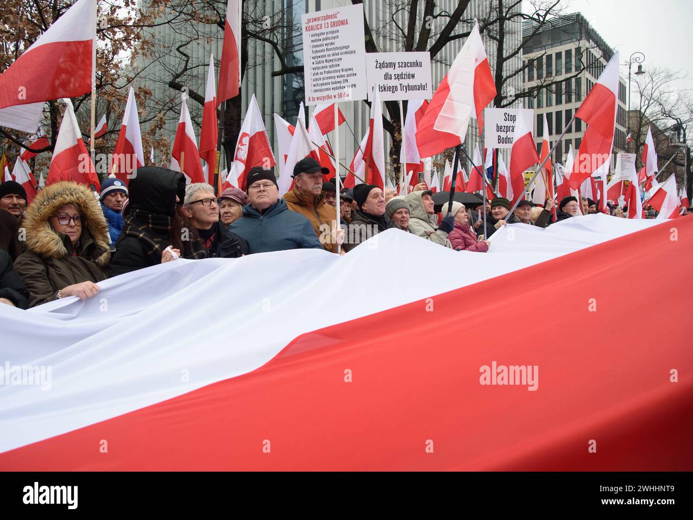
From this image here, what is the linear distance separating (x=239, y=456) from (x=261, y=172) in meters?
3.39

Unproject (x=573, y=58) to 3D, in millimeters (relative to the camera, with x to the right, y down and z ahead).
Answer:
(24037, -21311, 66230)

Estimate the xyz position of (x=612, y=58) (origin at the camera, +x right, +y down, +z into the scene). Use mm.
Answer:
(3449, -2609, 8105)

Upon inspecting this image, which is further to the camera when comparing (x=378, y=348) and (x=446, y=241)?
(x=446, y=241)

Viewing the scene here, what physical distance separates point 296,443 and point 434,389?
1.71 feet

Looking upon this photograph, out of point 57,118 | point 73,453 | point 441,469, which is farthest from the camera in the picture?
point 57,118

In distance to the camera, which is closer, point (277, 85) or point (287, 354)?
point (287, 354)

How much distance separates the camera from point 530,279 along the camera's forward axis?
2.97m

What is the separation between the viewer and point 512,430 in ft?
6.35

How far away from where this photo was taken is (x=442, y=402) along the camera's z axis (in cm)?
215

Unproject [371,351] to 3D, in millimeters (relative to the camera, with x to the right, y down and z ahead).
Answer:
(106, 385, 2627)

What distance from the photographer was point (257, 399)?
2.41 m

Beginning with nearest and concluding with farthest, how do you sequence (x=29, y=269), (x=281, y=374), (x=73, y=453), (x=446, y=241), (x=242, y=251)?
1. (x=73, y=453)
2. (x=281, y=374)
3. (x=29, y=269)
4. (x=242, y=251)
5. (x=446, y=241)

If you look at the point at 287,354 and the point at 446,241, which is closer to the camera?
the point at 287,354

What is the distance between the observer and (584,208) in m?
12.1

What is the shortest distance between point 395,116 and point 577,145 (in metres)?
67.7

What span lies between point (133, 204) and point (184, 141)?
15.7 feet

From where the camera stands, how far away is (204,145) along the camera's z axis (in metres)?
7.86

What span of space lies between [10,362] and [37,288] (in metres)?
0.66

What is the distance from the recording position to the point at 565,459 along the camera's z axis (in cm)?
177

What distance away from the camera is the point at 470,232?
7479mm

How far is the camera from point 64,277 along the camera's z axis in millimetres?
3816

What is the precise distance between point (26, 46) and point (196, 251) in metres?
8.56
